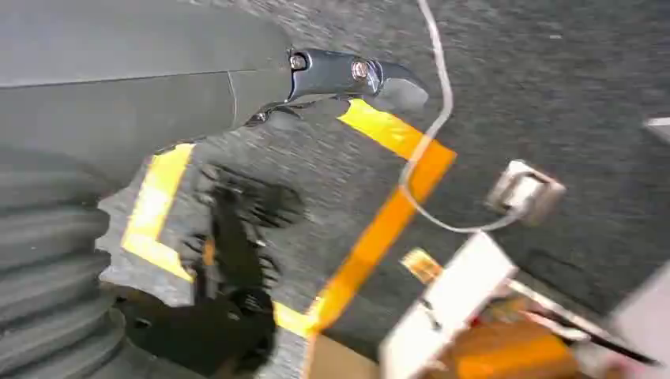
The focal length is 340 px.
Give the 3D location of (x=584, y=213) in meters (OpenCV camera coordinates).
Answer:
(0.435, 0.040, 0.598)

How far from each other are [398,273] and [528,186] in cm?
28.4

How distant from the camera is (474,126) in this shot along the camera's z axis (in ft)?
1.82

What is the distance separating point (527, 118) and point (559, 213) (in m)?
0.19

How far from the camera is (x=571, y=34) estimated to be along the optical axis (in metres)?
0.51

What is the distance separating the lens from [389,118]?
558mm

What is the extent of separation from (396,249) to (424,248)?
5.4cm

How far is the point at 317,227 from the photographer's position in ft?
2.07

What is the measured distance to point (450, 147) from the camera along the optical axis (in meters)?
0.57

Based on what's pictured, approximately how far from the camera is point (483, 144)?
0.56 meters

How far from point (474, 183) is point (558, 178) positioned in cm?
14.4

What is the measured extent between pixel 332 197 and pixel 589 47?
46.8cm

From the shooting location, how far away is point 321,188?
0.61 m

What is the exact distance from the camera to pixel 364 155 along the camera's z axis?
585 mm

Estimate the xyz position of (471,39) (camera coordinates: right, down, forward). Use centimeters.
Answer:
(19.9, -23.2, 51.2)

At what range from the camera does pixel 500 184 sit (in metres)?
0.58

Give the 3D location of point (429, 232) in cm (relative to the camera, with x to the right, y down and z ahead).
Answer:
(16.5, 7.7, 63.1)

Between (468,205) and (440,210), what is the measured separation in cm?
4.9
